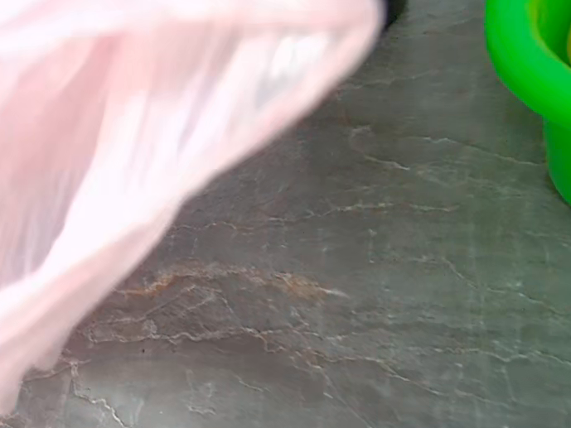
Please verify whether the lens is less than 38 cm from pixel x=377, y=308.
yes
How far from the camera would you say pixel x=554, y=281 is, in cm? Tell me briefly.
From where the picture was taken, pixel x=554, y=281 is about 28.5 cm away.
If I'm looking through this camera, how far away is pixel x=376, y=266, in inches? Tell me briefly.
In camera coordinates, pixel x=376, y=266 has a depth of 11.9 in.
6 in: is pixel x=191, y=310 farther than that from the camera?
yes
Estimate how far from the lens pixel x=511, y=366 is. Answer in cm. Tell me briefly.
Along the camera's viewing axis, pixel x=511, y=366 is 26.5 cm out.
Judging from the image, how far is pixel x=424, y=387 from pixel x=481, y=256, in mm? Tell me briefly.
distance from pixel x=424, y=387 to pixel x=481, y=256 is roughly 68 mm
